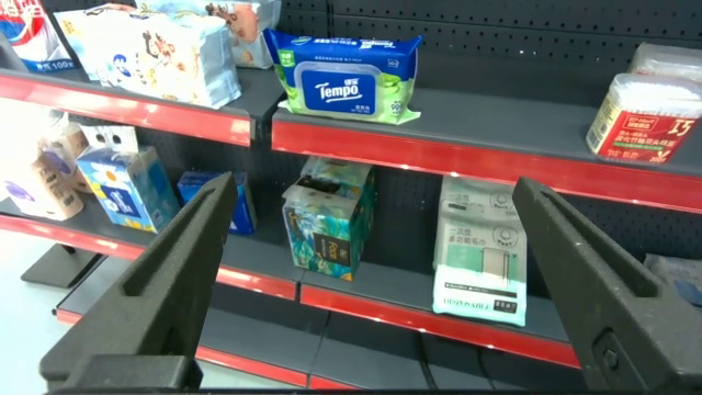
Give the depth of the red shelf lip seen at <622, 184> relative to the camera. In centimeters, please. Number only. 41.9
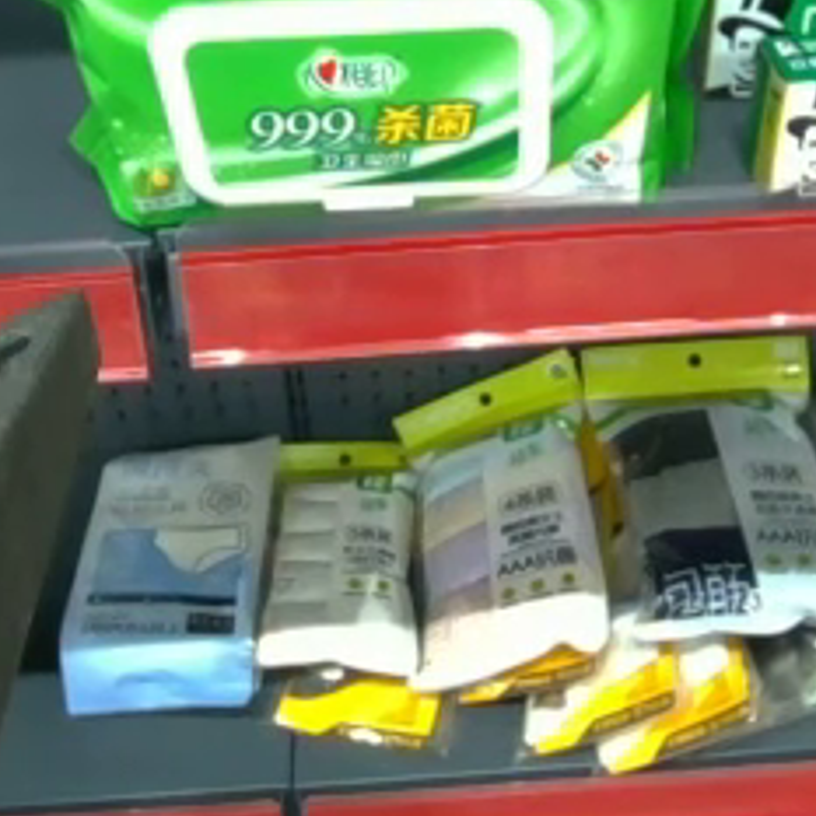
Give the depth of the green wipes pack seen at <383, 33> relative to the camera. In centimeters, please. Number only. 32.5
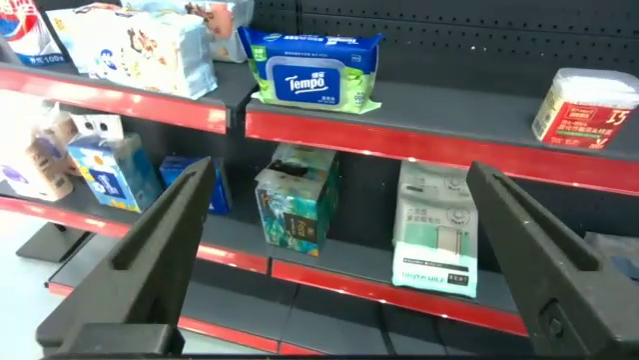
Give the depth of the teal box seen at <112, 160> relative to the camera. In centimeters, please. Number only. 70.8
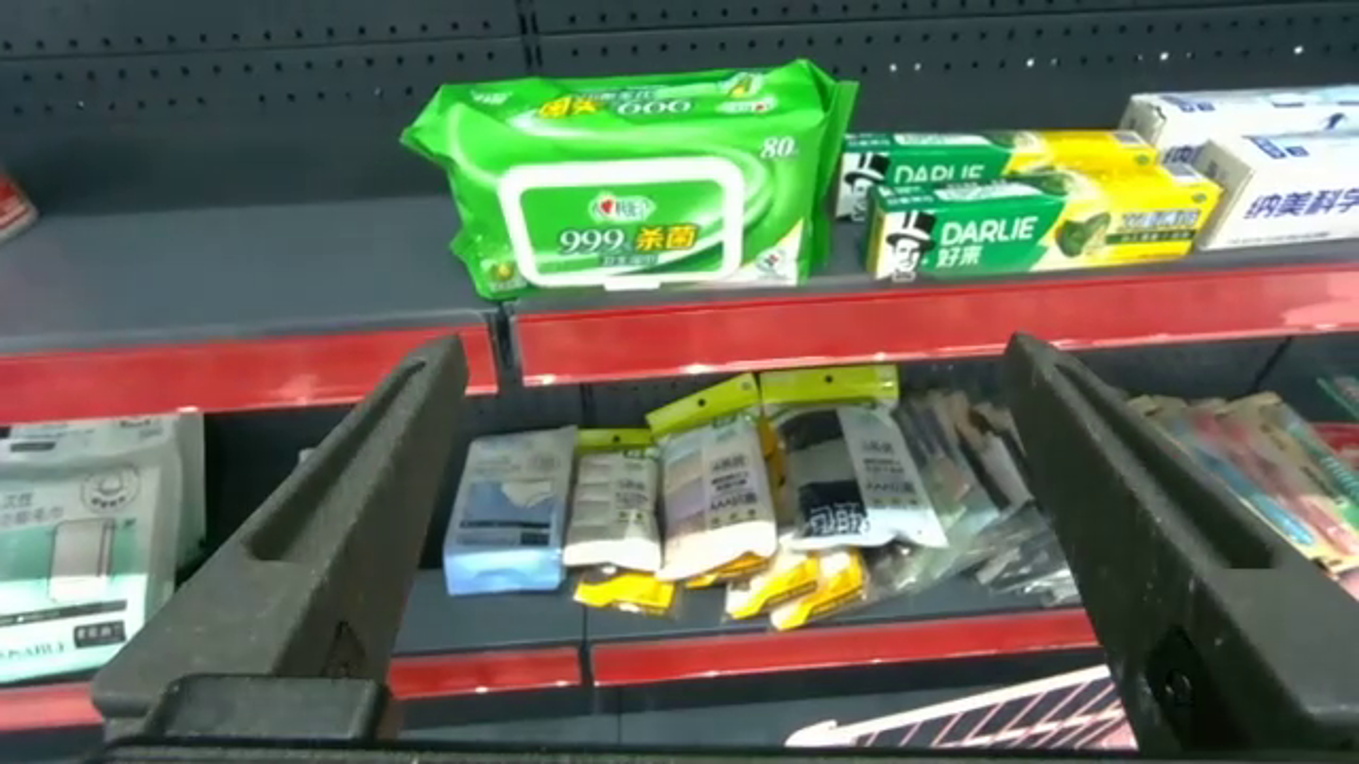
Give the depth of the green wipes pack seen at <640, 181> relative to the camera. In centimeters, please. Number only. 32.4
